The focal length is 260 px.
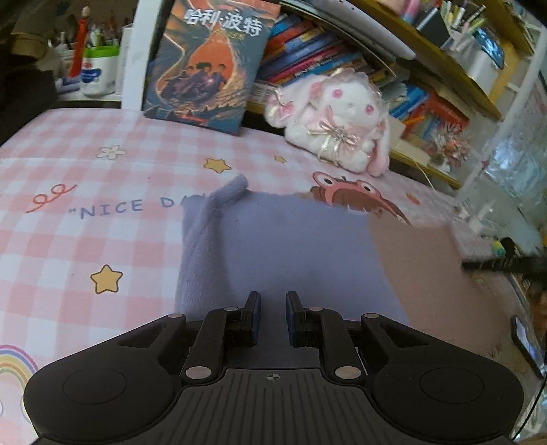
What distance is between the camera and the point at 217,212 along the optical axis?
21.8cm

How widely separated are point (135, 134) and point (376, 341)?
0.368 meters

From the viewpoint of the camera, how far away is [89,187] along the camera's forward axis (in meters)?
0.208

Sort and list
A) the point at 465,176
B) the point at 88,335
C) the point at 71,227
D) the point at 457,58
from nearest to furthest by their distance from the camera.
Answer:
the point at 88,335
the point at 71,227
the point at 457,58
the point at 465,176

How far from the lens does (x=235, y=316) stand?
10.2 cm

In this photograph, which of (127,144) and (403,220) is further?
(403,220)

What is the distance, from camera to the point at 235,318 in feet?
0.333

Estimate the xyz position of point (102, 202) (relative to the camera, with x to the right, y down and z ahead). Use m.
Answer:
(-0.164, -0.032, 0.201)

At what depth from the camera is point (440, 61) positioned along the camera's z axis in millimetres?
386

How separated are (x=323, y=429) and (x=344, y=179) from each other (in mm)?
402

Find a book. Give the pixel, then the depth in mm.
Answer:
(205, 65), 314 mm

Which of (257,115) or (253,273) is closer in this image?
(253,273)

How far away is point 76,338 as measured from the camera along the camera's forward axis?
0.385 feet

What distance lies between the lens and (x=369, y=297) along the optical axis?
20.4 cm

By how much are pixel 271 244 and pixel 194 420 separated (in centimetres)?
17.3

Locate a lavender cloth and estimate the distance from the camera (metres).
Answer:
[273,246], 0.210 metres

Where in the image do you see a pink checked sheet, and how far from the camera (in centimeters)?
(68, 239), 16.1 centimeters

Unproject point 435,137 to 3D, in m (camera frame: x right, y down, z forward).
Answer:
(0.451, -0.275, 0.572)

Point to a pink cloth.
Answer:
(423, 266)

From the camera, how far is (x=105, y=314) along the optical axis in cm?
13.8

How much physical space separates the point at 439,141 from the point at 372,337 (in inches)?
28.23
